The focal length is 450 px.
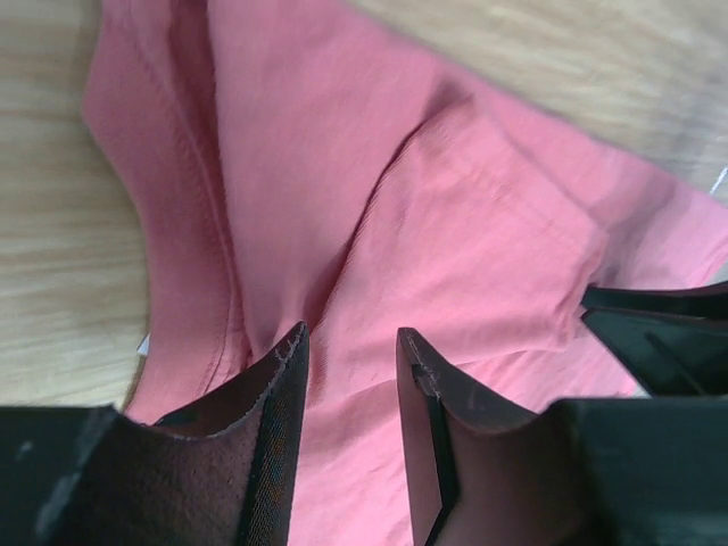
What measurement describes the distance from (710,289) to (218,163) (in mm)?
328

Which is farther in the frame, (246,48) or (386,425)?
(386,425)

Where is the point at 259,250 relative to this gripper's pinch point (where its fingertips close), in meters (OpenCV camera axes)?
(-0.030, -0.026, -0.009)

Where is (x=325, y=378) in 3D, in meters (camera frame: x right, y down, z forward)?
(-0.016, 0.043, 0.187)

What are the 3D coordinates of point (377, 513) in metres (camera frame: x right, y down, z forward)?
(0.008, 0.157, 0.294)

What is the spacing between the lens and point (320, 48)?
0.12 m

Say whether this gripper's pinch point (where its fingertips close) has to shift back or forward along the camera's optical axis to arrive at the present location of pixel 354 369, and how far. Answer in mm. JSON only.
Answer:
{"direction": "forward", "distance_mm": 46}

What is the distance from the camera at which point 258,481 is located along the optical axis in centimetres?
6.9

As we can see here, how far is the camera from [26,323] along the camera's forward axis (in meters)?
0.11

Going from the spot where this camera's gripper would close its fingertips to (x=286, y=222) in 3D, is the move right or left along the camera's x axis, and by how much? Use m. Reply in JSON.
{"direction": "left", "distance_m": 0.022}

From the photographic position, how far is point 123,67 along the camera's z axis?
9.9cm

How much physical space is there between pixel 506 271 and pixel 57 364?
20.0 cm

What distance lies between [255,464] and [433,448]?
0.096 feet

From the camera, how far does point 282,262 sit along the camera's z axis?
0.15 metres

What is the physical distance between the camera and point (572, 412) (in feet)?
0.12

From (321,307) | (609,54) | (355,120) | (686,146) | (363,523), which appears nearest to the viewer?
(355,120)

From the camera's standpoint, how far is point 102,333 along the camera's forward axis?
12.6cm

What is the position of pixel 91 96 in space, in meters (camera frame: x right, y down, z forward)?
(-0.061, -0.040, 0.099)

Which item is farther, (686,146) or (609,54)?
(686,146)

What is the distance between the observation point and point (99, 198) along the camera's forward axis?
0.11 m

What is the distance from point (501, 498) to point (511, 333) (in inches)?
8.92

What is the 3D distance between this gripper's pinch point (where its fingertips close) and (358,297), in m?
0.03

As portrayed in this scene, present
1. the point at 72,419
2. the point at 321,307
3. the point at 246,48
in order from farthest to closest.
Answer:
the point at 321,307
the point at 246,48
the point at 72,419

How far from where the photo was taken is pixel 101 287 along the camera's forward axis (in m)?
0.12

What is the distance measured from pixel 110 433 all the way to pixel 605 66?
249 mm

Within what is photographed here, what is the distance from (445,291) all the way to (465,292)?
0.02 meters

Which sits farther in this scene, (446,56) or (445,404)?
(446,56)
